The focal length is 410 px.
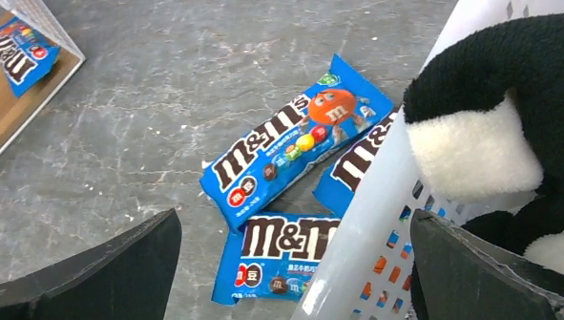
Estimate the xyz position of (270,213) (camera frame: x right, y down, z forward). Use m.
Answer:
(-0.007, 0.033, 0.257)

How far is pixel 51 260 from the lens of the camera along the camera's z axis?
1.141 feet

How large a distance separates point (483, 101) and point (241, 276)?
0.18 metres

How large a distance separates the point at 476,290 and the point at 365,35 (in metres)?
0.24

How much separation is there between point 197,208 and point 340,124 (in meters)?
0.12

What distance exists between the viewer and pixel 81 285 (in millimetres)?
83

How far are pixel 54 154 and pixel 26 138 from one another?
0.185ft

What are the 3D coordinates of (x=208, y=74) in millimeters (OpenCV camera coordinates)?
(-62, -72, 354)

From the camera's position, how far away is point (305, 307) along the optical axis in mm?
143

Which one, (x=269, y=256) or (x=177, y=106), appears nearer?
(x=269, y=256)

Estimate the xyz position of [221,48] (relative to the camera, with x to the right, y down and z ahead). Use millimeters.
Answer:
(-51, -96, 360)

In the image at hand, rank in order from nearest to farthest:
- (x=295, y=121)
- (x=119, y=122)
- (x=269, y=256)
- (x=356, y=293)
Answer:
(x=356, y=293), (x=269, y=256), (x=295, y=121), (x=119, y=122)

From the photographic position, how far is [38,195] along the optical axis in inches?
15.27

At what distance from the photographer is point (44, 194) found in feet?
1.26

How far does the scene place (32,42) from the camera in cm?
42.7

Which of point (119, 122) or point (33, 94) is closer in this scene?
point (119, 122)

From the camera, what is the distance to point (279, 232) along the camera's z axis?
246mm

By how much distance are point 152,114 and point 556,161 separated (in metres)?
0.32

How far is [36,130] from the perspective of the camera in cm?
42.9

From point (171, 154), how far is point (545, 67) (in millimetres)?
281

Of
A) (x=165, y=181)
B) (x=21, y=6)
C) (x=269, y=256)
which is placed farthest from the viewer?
(x=21, y=6)

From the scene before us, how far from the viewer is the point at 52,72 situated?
42.9 cm

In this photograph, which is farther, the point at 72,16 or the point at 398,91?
the point at 72,16
